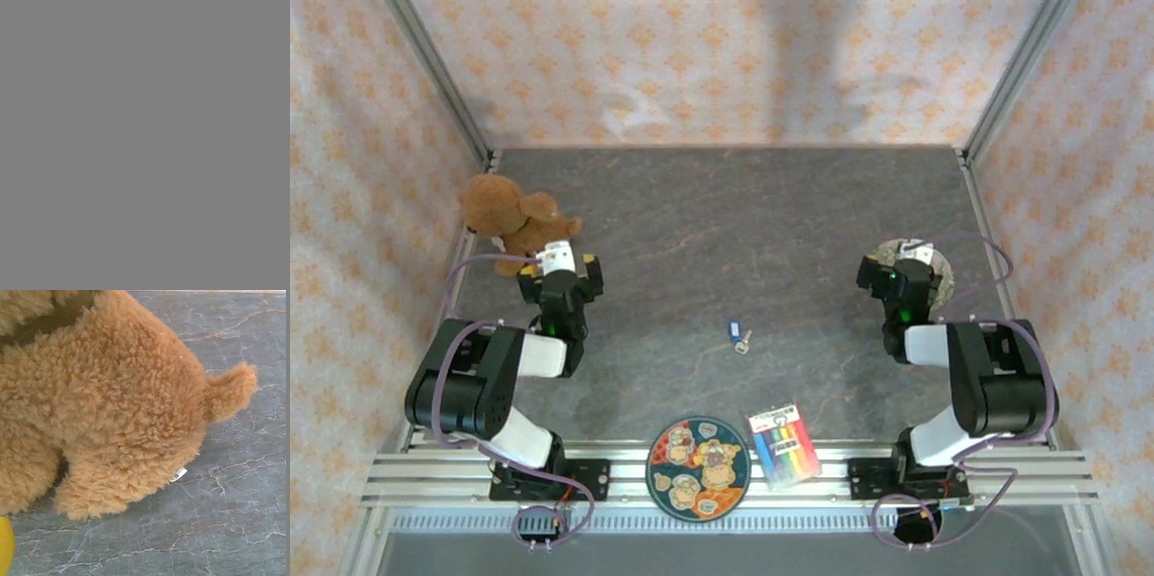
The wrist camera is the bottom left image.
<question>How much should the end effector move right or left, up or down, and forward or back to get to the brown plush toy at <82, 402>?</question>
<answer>0.039 metres to the left, 0.012 metres up, 0.072 metres forward</answer>
